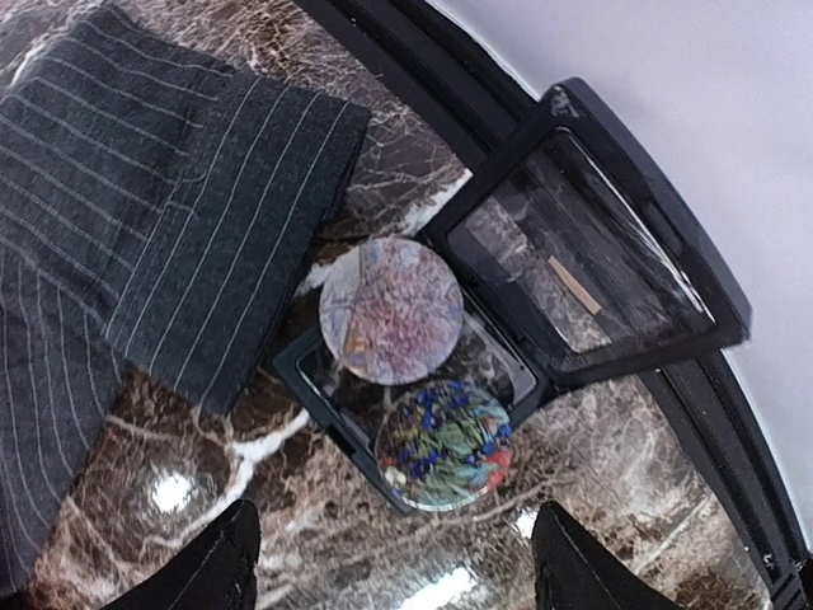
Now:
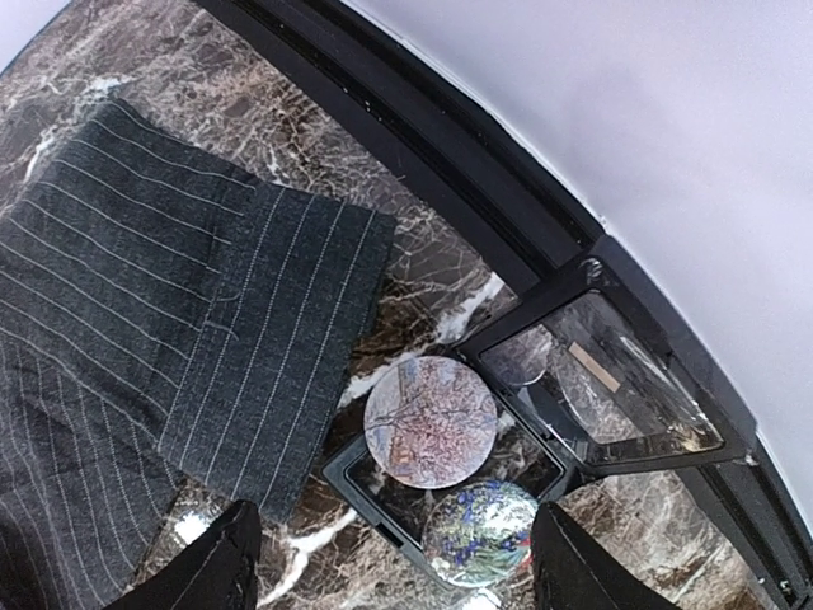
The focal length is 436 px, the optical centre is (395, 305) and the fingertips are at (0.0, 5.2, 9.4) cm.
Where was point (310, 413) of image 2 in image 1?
[265, 296]
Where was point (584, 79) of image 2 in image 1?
out of view
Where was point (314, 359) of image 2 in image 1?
[274, 240]
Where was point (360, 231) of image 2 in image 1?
[332, 118]
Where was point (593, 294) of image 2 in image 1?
[562, 134]
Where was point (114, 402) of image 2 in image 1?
[70, 288]
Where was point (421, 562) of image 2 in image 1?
[375, 476]
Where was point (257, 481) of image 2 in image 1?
[202, 368]
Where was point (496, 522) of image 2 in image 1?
[458, 430]
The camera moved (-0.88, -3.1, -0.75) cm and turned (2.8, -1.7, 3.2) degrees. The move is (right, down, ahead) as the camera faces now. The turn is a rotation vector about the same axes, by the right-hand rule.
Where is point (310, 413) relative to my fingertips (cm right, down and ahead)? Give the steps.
In image 1: (265, 296)
Lens distortion: small
Corrected for the turn = (265, 296) rotated by (-2.8, 1.7, -3.2) degrees = (279, 324)
Disparity in y = 324 - 413 = -89 px
Pixels from centre = 324 - 305 = 19 px
Depth = (focal length * move down - pixels from centre * move ahead) / disparity = (436 * (-3.1) - 19 * (-0.75)) / (-89) = (-1351.6 - (-14.25)) / (-89) = -1337.35 / (-89) = 15.0 cm
Right of the camera ≈ -3.0 cm
Down from the camera ≈ 3.9 cm
Offset = (right, down, depth) - fingertips = (-3.0, 3.9, 15.0) - (0.0, 5.2, 9.4) = (-3.0, -1.3, 5.6) cm
Is that point where the fingertips would close? no
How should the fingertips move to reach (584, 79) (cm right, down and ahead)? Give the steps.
In image 1: out of view, so can't triangulate
Depth ≈ 14.9 cm
Right of the camera ≈ 7.7 cm
Down from the camera ≈ -9.2 cm
Offset = (right, down, depth) - fingertips = (7.7, -9.2, 14.9) - (0.0, 5.2, 9.4) = (7.7, -14.4, 5.5) cm
Is that point where the fingertips would close? no
